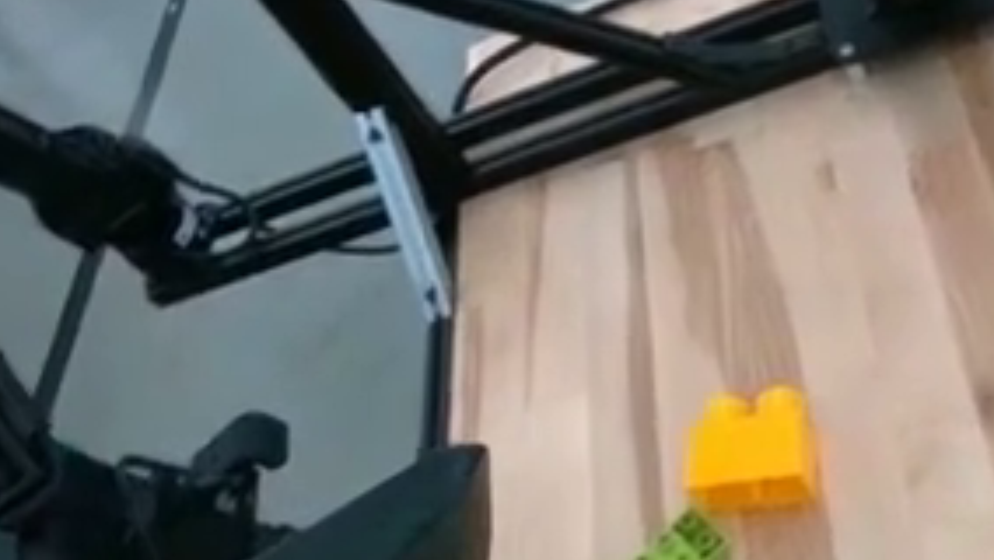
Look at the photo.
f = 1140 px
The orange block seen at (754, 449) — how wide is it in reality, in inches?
2.8
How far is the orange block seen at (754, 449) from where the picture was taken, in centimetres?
60.0
